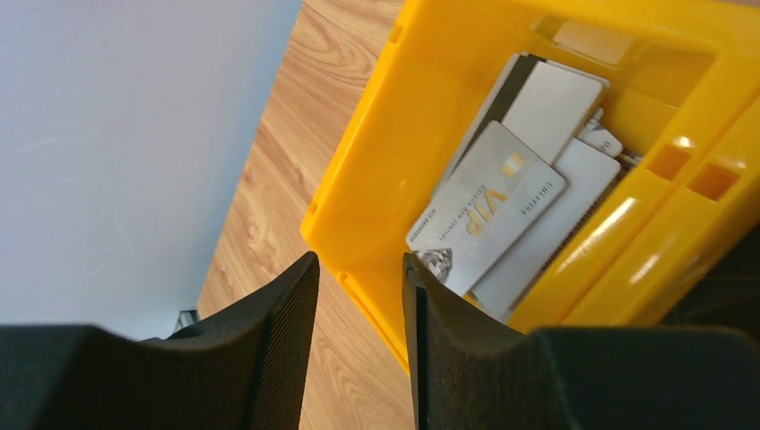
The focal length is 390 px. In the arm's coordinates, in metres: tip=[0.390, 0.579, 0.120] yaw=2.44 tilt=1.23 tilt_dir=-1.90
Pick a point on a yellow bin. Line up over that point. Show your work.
Yellow bin: at (674, 48)
Going straight down, the gripper lands at: (464, 271)
Gap right in the picture ≈ 0.103 m
Gap up in the picture ≈ 0.049 m
Picture right, in the arm's axes = (cos(yaw), sin(yaw)) = (cos(2.44), sin(2.44)) = (-0.764, 0.645)
Picture up, in the arm's axes = (-sin(yaw), cos(yaw)) = (-0.645, -0.764)
Move = gap right * picture right + gap up * picture up = 0.103 * (-0.764, 0.645) + 0.049 * (-0.645, -0.764) = (-0.110, 0.029) m
New position = tip + move = (0.390, 0.579) + (-0.110, 0.029) = (0.280, 0.608) m
Length of the move = sqrt((-0.110)^2 + 0.029^2) = 0.114 m
Lined up to begin with (within 0.02 m)? 0.114 >= 0.02, so no
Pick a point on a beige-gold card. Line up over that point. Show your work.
Beige-gold card: at (502, 187)
Going straight down, the gripper lands at: (464, 271)
Gap right in the picture ≈ 0.026 m
Gap up in the picture ≈ 0.039 m
Picture right, in the arm's axes = (cos(yaw), sin(yaw)) = (cos(2.44), sin(2.44)) = (-0.764, 0.645)
Picture up, in the arm's axes = (-sin(yaw), cos(yaw)) = (-0.645, -0.764)
Move = gap right * picture right + gap up * picture up = 0.026 * (-0.764, 0.645) + 0.039 * (-0.645, -0.764) = (-0.045, -0.013) m
New position = tip + move = (0.390, 0.579) + (-0.045, -0.013) = (0.345, 0.566) m
Length of the move = sqrt((-0.045)^2 + (-0.013)^2) = 0.047 m
Lined up to begin with (within 0.02 m)? 0.047 >= 0.02, so no
